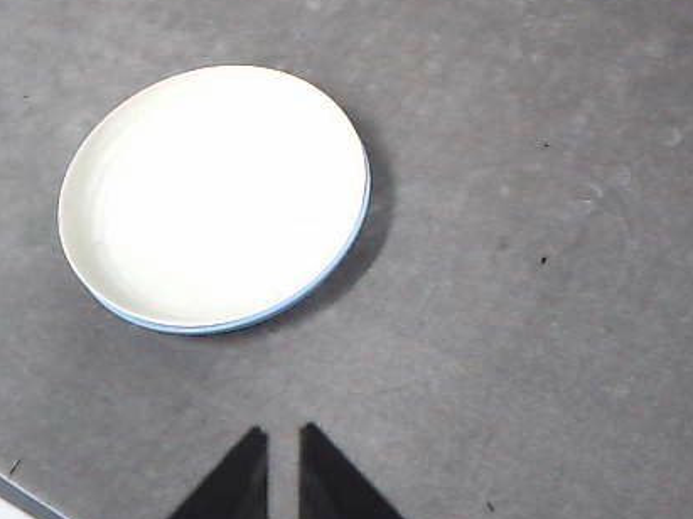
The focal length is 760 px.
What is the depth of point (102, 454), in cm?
43.8
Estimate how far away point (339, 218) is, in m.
0.469
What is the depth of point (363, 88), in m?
0.547
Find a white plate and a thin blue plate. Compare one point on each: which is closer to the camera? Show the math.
White plate: at (213, 196), depth ≈ 51.2 cm
Thin blue plate: at (334, 251), depth ≈ 44.8 cm
Compare the depths: 44.8 < 51.2
Closer to the camera: thin blue plate
